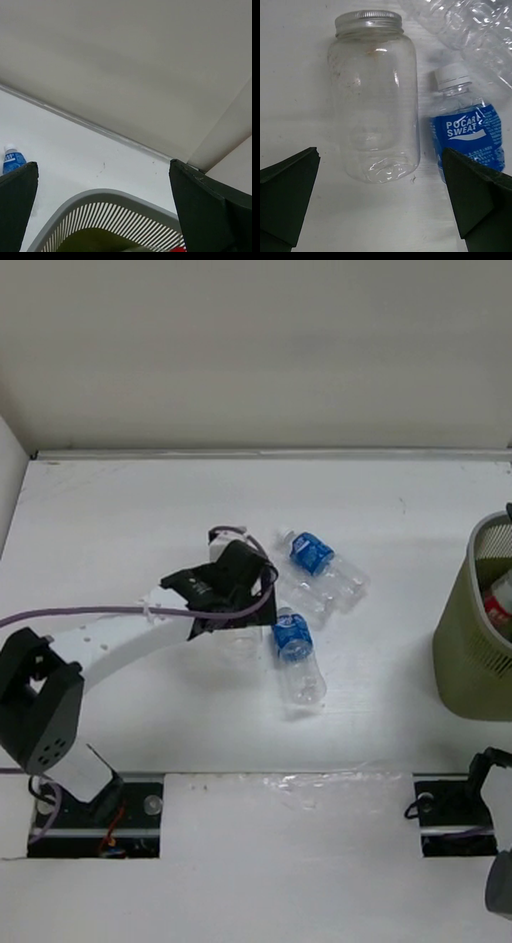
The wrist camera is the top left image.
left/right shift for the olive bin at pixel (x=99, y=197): left: 11 mm
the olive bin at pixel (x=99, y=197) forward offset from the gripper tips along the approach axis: 51 mm
